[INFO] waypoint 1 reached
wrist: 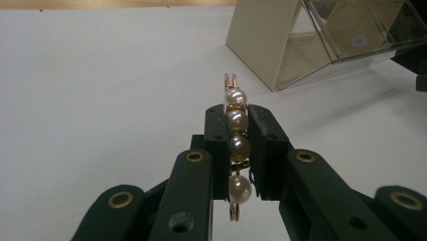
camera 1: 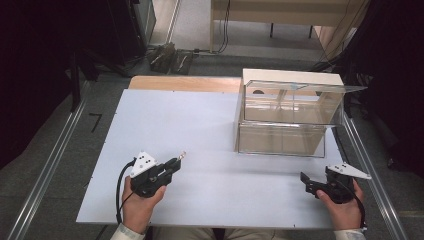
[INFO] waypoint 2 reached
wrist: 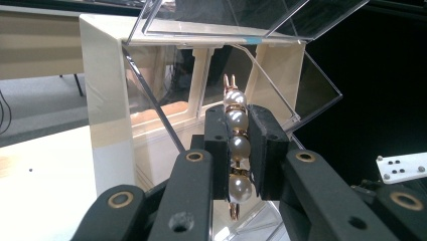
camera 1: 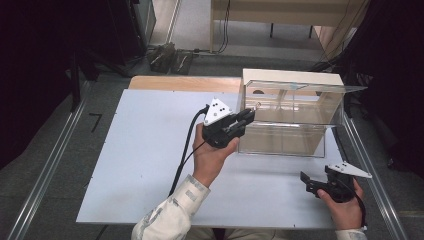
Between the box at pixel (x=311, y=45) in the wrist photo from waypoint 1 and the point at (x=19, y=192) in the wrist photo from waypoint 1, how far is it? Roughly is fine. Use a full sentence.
The box at pixel (x=311, y=45) in the wrist photo from waypoint 1 lies at a distance from the point at (x=19, y=192) in the wrist photo from waypoint 1 of about 12 in.

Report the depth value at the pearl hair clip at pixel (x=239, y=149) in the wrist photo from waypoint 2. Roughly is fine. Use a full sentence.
The pearl hair clip at pixel (x=239, y=149) in the wrist photo from waypoint 2 is at a depth of 4 in.

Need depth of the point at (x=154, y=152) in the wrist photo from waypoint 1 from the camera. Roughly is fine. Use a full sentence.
As far as I can tell, the point at (x=154, y=152) in the wrist photo from waypoint 1 is 8 in from the camera.

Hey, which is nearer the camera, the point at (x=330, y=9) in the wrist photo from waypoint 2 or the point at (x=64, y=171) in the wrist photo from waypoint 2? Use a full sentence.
When the point at (x=330, y=9) in the wrist photo from waypoint 2 and the point at (x=64, y=171) in the wrist photo from waypoint 2 are compared by distance to the camera, the closer is the point at (x=330, y=9) in the wrist photo from waypoint 2.

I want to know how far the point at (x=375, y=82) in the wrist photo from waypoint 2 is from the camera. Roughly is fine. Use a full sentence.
The distance between the lens and the point at (x=375, y=82) in the wrist photo from waypoint 2 is 28 in.

